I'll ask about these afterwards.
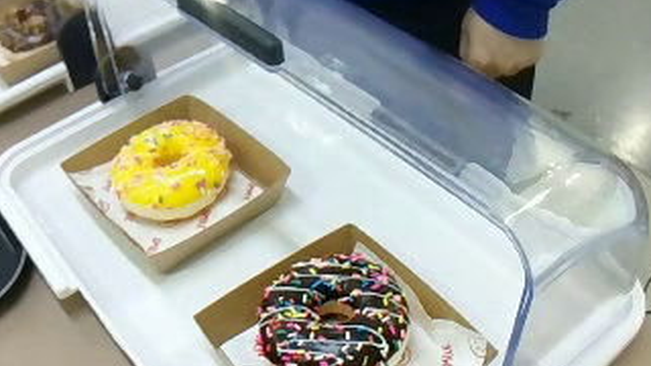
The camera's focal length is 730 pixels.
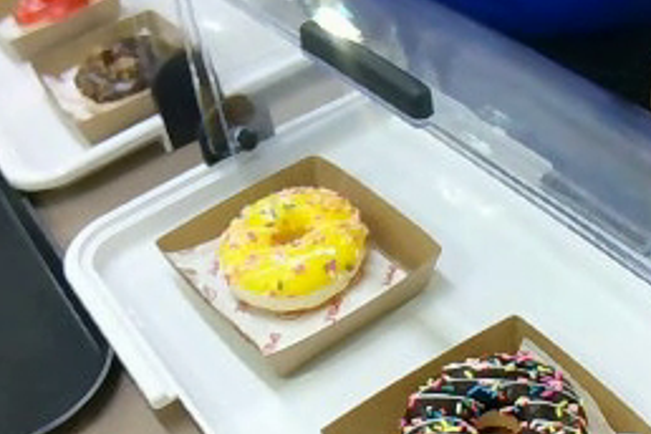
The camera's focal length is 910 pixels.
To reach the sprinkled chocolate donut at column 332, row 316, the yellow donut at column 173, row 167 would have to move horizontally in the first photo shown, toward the right.
